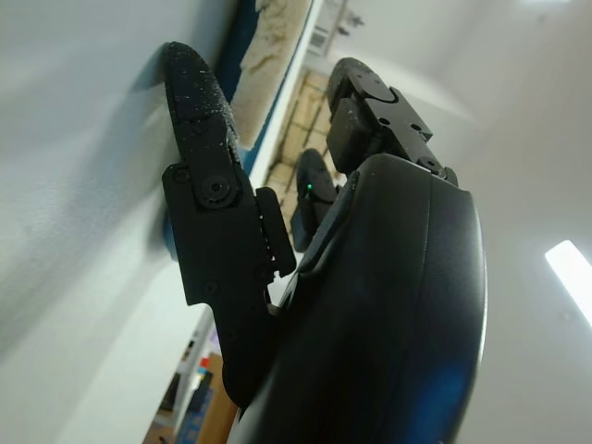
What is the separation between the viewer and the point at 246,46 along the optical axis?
12.8cm

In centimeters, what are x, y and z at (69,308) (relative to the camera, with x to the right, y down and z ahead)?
(-7.8, 3.2, 9.9)

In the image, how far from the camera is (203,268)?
0.236 feet

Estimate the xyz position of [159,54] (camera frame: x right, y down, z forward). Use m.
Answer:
(-0.039, -0.050, 0.085)

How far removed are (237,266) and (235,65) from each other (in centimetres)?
10.4

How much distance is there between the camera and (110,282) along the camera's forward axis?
0.396 ft

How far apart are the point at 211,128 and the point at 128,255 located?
8.0 cm

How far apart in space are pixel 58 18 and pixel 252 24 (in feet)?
0.317

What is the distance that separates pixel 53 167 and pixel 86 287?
57 millimetres

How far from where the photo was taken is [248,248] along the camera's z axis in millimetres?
74

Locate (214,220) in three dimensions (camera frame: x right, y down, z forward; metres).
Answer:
(-0.020, 0.001, 0.075)

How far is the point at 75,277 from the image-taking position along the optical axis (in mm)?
94

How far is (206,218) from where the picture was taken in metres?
0.075

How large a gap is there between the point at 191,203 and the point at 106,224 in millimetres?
45

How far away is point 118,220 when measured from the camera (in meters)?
0.105

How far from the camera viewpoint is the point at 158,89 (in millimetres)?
94

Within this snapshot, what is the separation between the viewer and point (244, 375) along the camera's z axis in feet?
0.220
